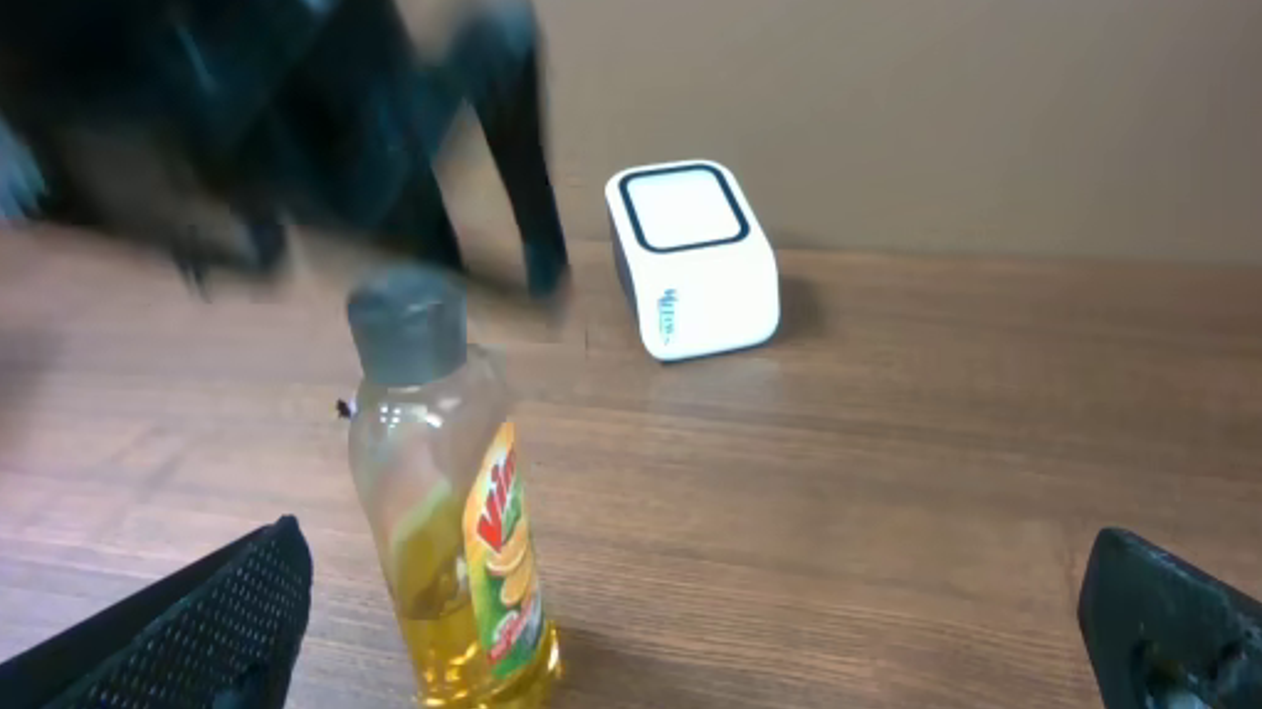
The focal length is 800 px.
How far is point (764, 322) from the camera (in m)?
0.498
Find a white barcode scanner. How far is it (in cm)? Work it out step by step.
Position in the image: (692, 260)
Edge pixels: (622, 271), (768, 243)
Span in the image = √((768 - 622)² + (271 - 243)²) = 149 px
Real span ≈ 9.1 cm
Depth = focal length · real span / span in the image = 800 · 9.1 / 149 = 48.9 cm
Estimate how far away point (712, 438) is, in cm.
42.5
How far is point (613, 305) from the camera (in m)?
0.565
